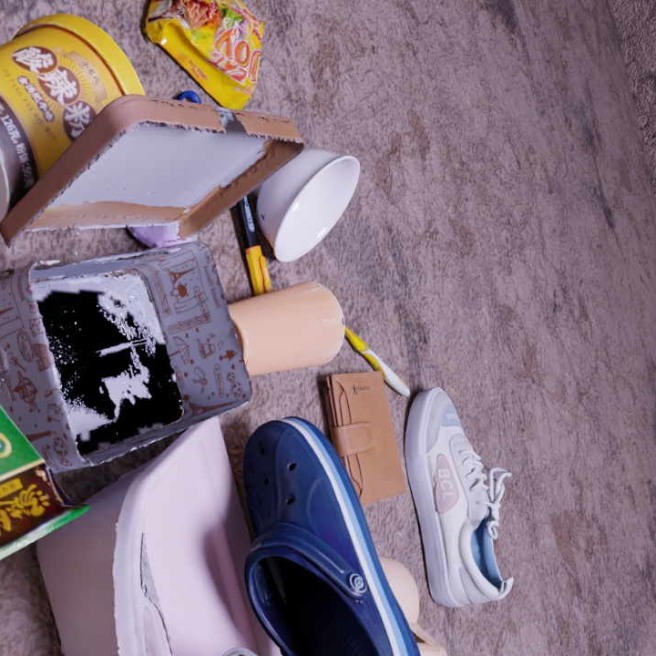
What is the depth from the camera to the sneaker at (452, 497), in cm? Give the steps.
Edges: (440, 388), (482, 603)
True span parallel to the image plane ≈ 24.2 cm
Span in pixels = √((482 - 440)² + (603 - 388)²) = 219 px
Focal length ≈ 840 px
Depth = focal length × true span / span in pixels = 840 × 24.2 / 219 = 92.8 cm
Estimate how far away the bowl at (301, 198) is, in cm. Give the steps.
Edges: (263, 236), (355, 157)
True span parallel to the image plane ≈ 11.5 cm
Span in pixels = √((355 - 263)² + (236 - 157)²) = 121 px
Depth = focal length × true span / span in pixels = 840 × 11.5 / 121 = 79.8 cm
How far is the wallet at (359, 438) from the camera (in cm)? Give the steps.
Edges: (350, 373), (377, 502)
True span parallel to the image plane ≈ 13.3 cm
Span in pixels = √((377 - 350)² + (502 - 373)²) = 132 px
Depth = focal length × true span / span in pixels = 840 × 13.3 / 132 = 84.6 cm
